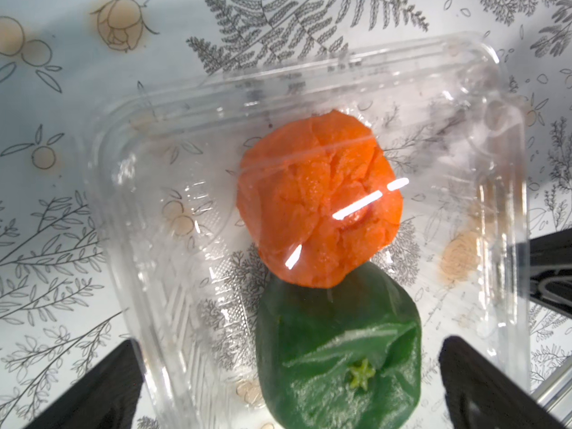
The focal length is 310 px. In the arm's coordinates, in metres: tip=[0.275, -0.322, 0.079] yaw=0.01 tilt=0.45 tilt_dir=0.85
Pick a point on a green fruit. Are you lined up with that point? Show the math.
Green fruit: at (339, 339)
Going straight down, the gripper lands at: (250, 270)
Offset right in the picture ≈ 0.024 m
Offset up in the picture ≈ -0.008 m
Picture right, in the arm's axes = (cos(yaw), sin(yaw)) = (cos(0.01), sin(0.01)) = (1.000, 0.010)
Picture up, in the arm's axes = (-sin(yaw), cos(yaw)) = (-0.010, 1.000)
Move = offset right × picture right + offset up × picture up = 0.024 × (1.000, 0.010) + (-0.008) × (-0.010, 1.000) = (0.024, -0.008) m
Goal = tip + move = (0.275, -0.322) + (0.024, -0.008) = (0.299, -0.330) m
Length of the move = √(0.024² + (-0.008)²) = 0.025 m
Lined up (within 0.02 m)? 0.025 ≥ 0.02, so no
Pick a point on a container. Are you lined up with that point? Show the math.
Container: at (166, 146)
Going straight down, the gripper lands at: (250, 270)
Offset right in the picture ≈ -0.035 m
Offset up in the picture ≈ 0.057 m
Picture right, in the arm's axes = (cos(yaw), sin(yaw)) = (cos(0.01), sin(0.01)) = (1.000, 0.010)
Picture up, in the arm's axes = (-sin(yaw), cos(yaw)) = (-0.010, 1.000)
Move = offset right × picture right + offset up × picture up = -0.035 × (1.000, 0.010) + 0.057 × (-0.010, 1.000) = (-0.036, 0.057) m
Goal = tip + move = (0.275, -0.322) + (-0.036, 0.057) = (0.239, -0.265) m
Length of the move = √((-0.036)² + 0.057²) = 0.067 m
Lined up (within 0.02 m)? 0.067 ≥ 0.02, so no
